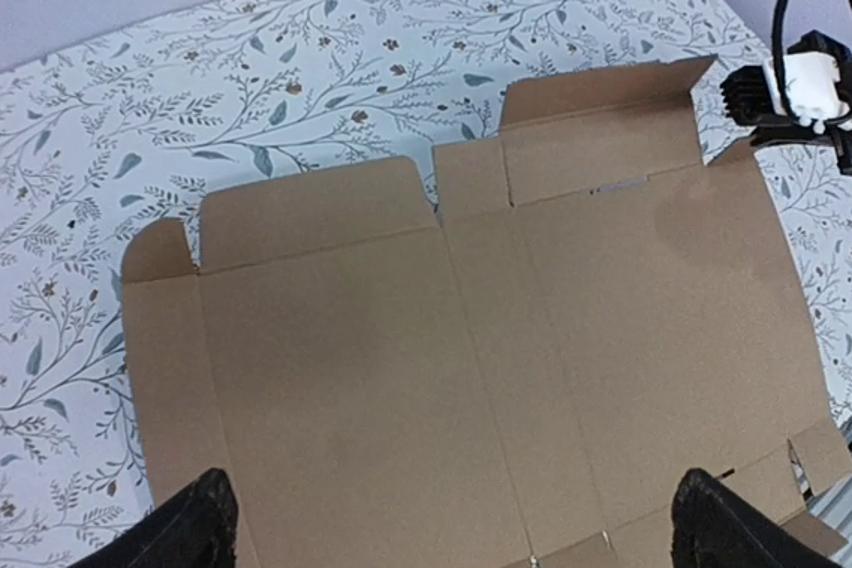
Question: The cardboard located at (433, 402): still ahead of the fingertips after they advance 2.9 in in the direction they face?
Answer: yes

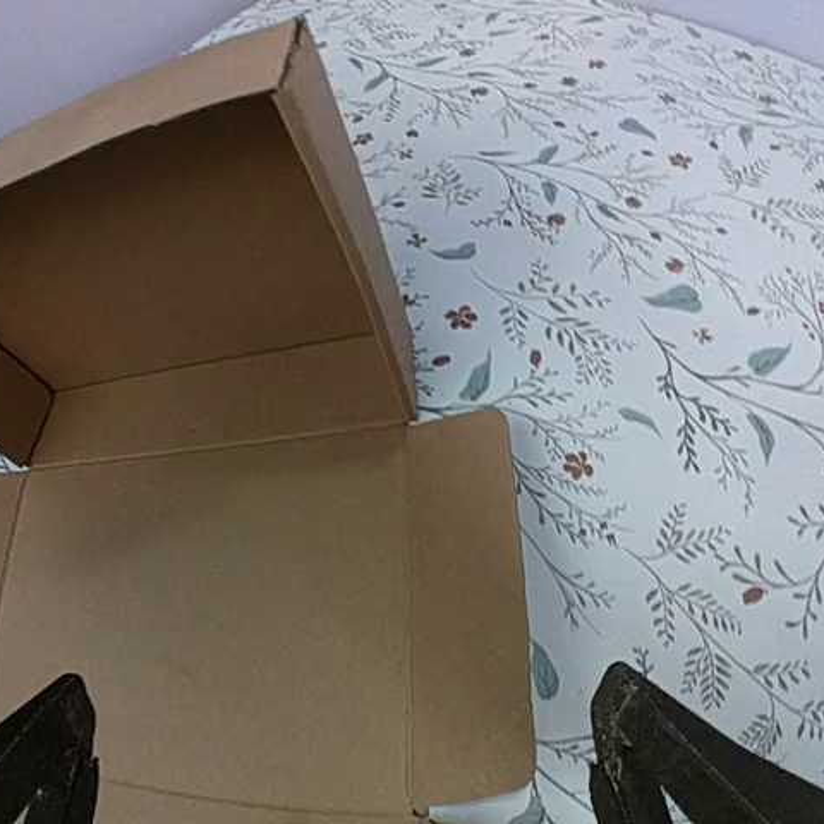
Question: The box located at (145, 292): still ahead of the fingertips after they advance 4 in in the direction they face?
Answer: yes

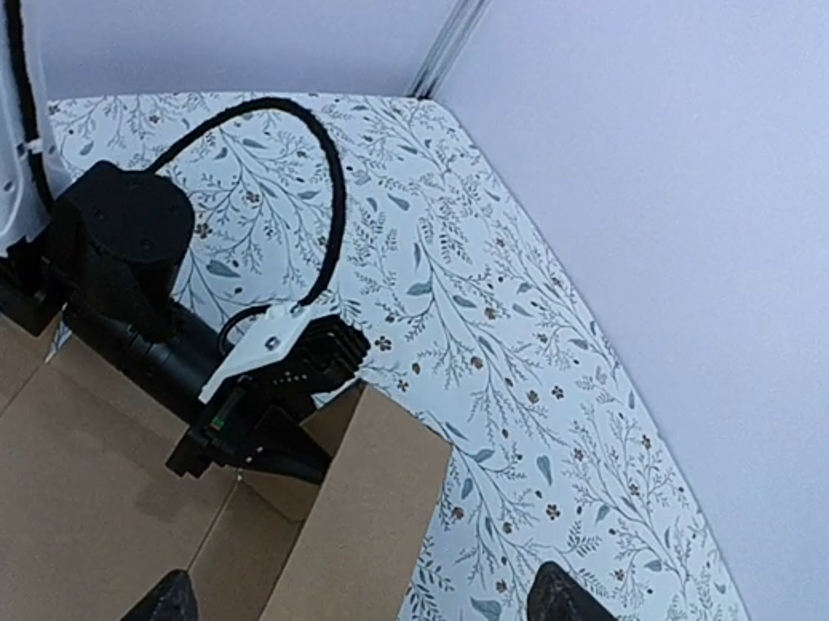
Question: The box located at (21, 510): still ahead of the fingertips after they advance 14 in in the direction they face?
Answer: no

